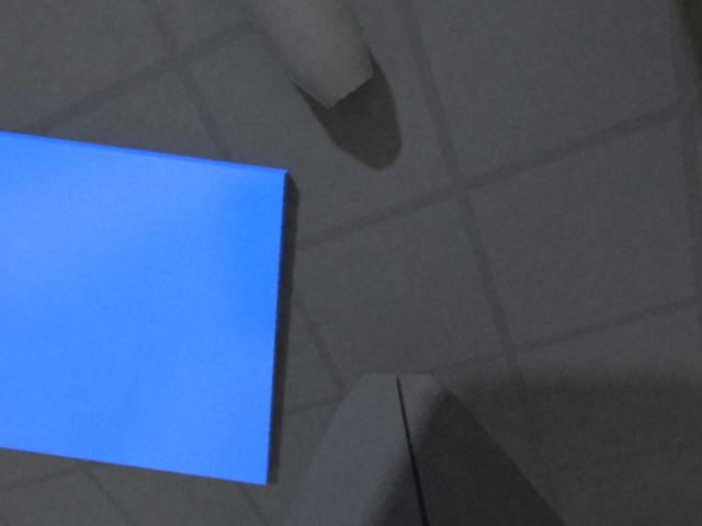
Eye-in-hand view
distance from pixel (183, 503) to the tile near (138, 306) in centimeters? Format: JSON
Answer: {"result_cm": 5}
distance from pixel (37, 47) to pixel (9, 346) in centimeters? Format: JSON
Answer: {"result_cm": 5}
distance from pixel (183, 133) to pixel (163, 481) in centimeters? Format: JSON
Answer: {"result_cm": 8}
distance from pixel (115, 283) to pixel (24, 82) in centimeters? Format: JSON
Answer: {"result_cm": 3}
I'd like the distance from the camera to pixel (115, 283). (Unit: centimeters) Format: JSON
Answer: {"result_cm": 7}
